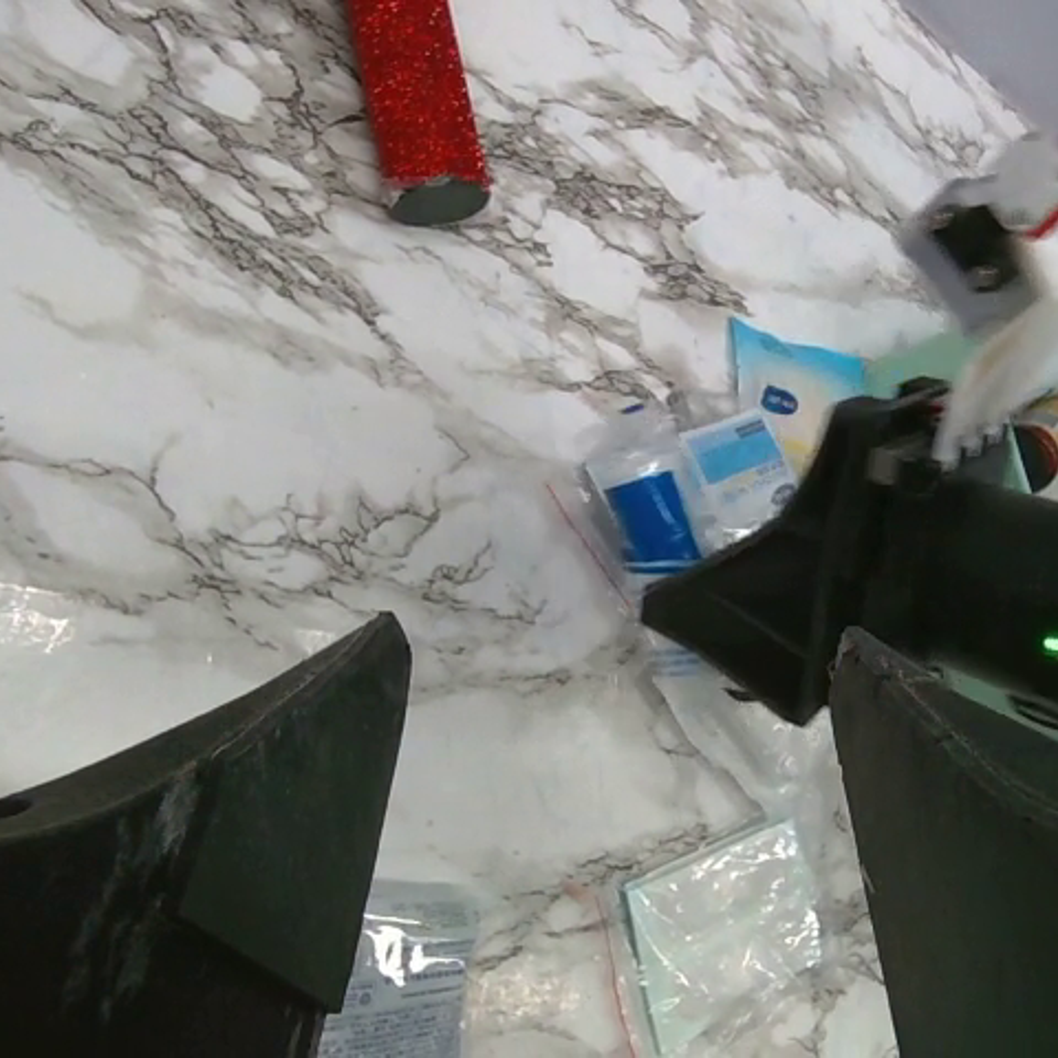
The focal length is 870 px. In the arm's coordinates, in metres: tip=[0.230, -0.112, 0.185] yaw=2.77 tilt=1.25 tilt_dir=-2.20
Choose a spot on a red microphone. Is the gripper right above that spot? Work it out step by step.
Red microphone: at (406, 38)
Spot straight below the gripper: (310, 715)
Offset right in the image ≈ -0.002 m
Offset up in the image ≈ 0.249 m
Image right, in the arm's axes = (cos(yaw), sin(yaw)) = (cos(2.77), sin(2.77)) = (-0.932, 0.363)
Image up, in the arm's axes = (-sin(yaw), cos(yaw)) = (-0.363, -0.932)
Move = offset right × image right + offset up × image up = -0.002 × (-0.932, 0.363) + 0.249 × (-0.363, -0.932) = (-0.089, -0.233) m
New position = tip + move = (0.230, -0.112) + (-0.089, -0.233) = (0.141, -0.345) m
Distance to move = √((-0.089)² + (-0.233)²) = 0.249 m
Lined up (within 0.02 m)? 0.249 ≥ 0.02, so no
